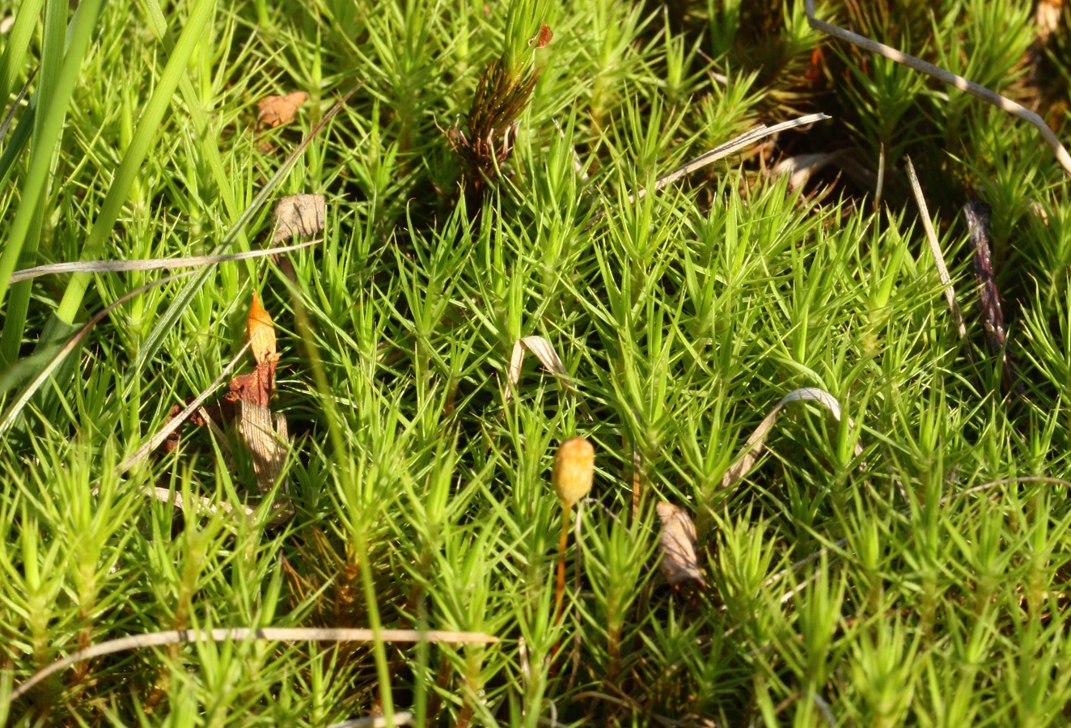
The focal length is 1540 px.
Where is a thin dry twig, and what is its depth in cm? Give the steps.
Location: (255, 636)
Edges: (10, 696), (491, 636)
Apparent size = sqrt((491 - 10)^2 + (696 - 636)^2) = 485 px
Physical size: about 5.3 cm
Depth = focal length * physical size / apparent size = 1540 * 5.3 / 485 = 16.8 cm
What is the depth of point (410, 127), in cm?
23.2
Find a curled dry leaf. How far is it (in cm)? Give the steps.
Location: (768, 425)
Edges: (722, 479), (830, 394)
Apparent size = sqrt((830 - 722)^2 + (479 - 394)^2) = 137 px
Physical size: about 1.7 cm
Depth = focal length * physical size / apparent size = 1540 * 1.7 / 137 = 19.1 cm
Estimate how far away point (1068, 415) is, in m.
0.200
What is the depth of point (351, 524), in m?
0.176
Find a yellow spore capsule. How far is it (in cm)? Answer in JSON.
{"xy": [573, 470], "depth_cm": 16.6}
